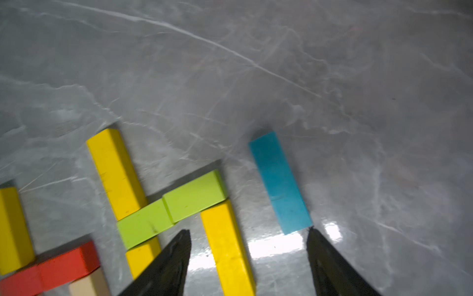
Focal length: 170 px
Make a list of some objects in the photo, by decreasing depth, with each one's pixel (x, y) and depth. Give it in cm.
1. red wooden block: [79, 262], 18.6 cm
2. yellow wooden block: [126, 196], 18.1 cm
3. green wooden block: [154, 218], 17.6 cm
4. green wooden block: [207, 190], 16.8 cm
5. yellow wooden block: [233, 267], 16.5 cm
6. blue wooden block: [292, 214], 15.6 cm

